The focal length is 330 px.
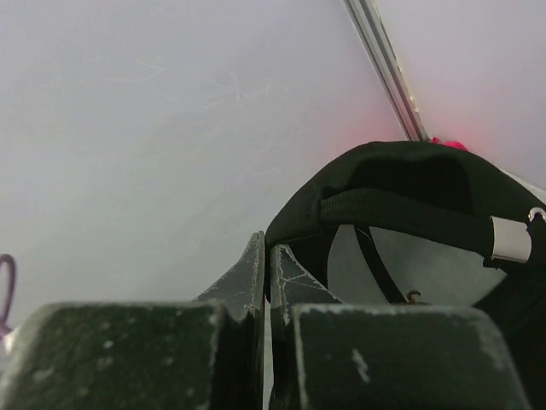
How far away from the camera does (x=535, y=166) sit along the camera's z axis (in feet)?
1.58

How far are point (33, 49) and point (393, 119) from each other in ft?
2.10

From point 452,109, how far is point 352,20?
23.3 cm

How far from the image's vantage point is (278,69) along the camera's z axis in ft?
1.90

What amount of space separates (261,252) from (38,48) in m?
0.52

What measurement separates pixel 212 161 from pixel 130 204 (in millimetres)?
167

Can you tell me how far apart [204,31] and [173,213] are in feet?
1.06

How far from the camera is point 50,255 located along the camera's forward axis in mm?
593

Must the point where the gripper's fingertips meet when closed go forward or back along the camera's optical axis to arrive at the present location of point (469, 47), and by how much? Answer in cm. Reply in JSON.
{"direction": "forward", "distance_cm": 28.7}

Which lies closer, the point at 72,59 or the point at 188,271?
the point at 72,59

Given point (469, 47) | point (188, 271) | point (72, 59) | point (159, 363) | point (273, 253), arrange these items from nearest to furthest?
point (159, 363) → point (273, 253) → point (469, 47) → point (72, 59) → point (188, 271)

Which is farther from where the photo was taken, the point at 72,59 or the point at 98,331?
the point at 72,59

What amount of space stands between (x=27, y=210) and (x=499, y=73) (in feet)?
2.38

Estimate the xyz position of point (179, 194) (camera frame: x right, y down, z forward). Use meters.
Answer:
(-0.175, -0.022, 0.625)

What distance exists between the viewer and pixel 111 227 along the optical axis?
0.61 m

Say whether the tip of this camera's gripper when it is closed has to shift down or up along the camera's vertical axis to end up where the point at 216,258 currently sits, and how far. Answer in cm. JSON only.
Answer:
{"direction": "down", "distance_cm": 9.7}

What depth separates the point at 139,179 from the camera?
586mm

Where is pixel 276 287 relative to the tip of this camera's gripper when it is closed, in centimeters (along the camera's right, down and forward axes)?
(0.3, 0.5, -6.1)

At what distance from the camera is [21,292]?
23.80 inches

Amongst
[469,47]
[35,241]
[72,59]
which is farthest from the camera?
[35,241]

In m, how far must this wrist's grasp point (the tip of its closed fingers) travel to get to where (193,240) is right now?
0.56

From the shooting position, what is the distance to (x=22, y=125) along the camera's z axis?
1.595 ft

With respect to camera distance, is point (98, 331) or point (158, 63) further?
point (158, 63)

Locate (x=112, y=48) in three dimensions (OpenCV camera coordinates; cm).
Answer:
(-23.4, -23.0, 48.1)

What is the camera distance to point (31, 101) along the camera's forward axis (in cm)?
47.6

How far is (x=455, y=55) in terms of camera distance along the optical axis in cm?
47.4

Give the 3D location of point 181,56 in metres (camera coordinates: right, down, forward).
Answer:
(-0.143, -0.233, 0.517)
